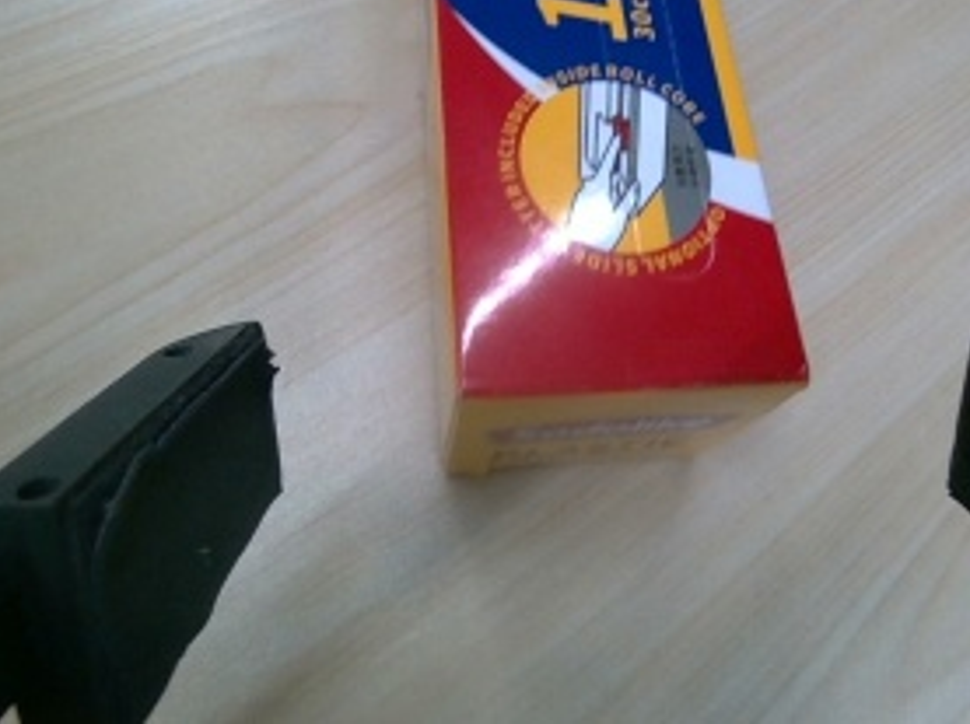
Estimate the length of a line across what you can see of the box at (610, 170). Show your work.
Real span ~ 5.4 cm
Edge pixels: (440, 180), (755, 162)
Apparent span = sqrt((755 - 440)**2 + (180 - 162)**2) = 316 px
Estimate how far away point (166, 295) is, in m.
0.15
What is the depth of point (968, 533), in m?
0.16
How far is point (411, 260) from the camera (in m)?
0.16
